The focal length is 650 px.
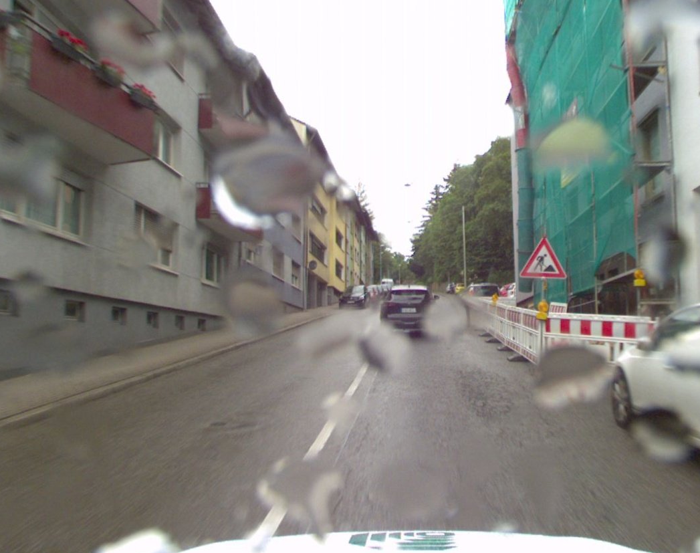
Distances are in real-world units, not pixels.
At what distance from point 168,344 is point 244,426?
10771 millimetres

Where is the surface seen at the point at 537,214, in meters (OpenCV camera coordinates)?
(6.65, -2.15, 22.53)

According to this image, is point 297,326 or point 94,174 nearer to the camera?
point 94,174

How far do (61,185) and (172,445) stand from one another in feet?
26.5

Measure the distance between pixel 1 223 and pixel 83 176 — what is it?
3046 millimetres

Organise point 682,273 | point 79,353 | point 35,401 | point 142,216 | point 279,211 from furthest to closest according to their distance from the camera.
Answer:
point 279,211, point 142,216, point 79,353, point 682,273, point 35,401

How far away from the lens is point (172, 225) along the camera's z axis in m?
18.6

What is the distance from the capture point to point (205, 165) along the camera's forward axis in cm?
2177

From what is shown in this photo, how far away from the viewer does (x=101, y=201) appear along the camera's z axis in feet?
46.4

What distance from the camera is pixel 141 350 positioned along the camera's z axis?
15863 millimetres

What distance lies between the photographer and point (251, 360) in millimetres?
14938

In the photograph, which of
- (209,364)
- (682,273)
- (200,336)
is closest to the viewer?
(682,273)

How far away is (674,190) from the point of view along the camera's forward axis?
12980mm

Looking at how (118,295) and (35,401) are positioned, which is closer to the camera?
(35,401)

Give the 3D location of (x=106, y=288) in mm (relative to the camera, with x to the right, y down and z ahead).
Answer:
(-5171, 264, 14232)

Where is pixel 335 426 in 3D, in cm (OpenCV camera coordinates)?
(-16, 167, 731)

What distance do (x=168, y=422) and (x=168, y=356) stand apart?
6.98m

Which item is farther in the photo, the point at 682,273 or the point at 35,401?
the point at 682,273

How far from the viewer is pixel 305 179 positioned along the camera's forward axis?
133 feet

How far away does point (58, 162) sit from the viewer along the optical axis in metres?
12.6

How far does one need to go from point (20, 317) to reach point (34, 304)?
394 millimetres

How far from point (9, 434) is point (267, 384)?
403 cm

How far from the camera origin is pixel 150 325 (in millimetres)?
17090
